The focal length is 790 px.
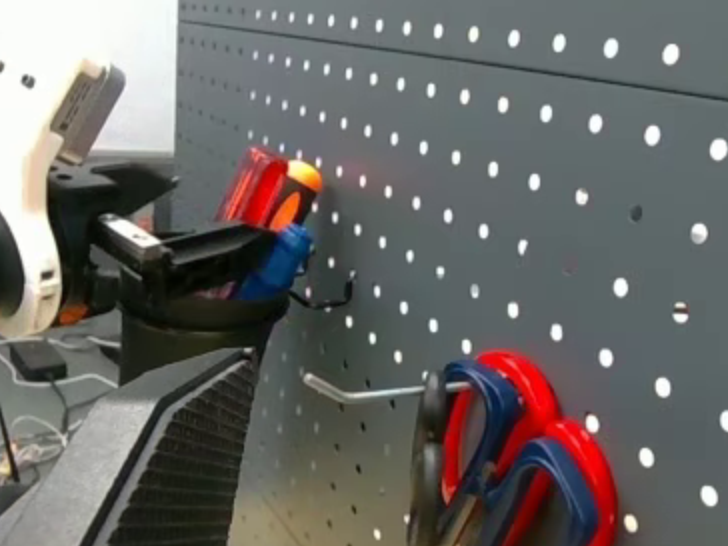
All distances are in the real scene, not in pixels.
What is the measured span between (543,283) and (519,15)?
9.1 centimetres

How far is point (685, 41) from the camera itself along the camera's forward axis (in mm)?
207

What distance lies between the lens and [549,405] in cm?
25.7

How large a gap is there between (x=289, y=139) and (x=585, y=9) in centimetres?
22.9

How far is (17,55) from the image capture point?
296mm

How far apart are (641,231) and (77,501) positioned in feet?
0.635

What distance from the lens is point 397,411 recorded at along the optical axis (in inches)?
14.31

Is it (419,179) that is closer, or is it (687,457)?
(687,457)

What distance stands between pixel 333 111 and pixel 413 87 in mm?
74

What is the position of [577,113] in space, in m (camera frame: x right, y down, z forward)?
(0.067, -0.050, 0.244)

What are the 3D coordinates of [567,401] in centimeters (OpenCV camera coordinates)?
(6.9, 4.3, 26.0)

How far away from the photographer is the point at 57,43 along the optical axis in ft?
0.960

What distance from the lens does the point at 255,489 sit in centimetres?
54.0

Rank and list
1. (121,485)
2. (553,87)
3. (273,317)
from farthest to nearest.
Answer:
(273,317)
(553,87)
(121,485)

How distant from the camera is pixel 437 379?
0.279m

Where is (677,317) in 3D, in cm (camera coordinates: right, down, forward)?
(9.0, 1.3, 21.9)

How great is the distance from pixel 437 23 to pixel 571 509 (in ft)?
0.615

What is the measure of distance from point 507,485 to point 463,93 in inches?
5.66

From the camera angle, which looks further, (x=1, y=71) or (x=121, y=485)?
(x=1, y=71)

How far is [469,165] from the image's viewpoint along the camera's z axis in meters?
0.299

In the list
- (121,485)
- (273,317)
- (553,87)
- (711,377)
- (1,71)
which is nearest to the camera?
(121,485)

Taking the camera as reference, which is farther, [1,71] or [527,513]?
[1,71]

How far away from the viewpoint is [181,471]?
79 mm
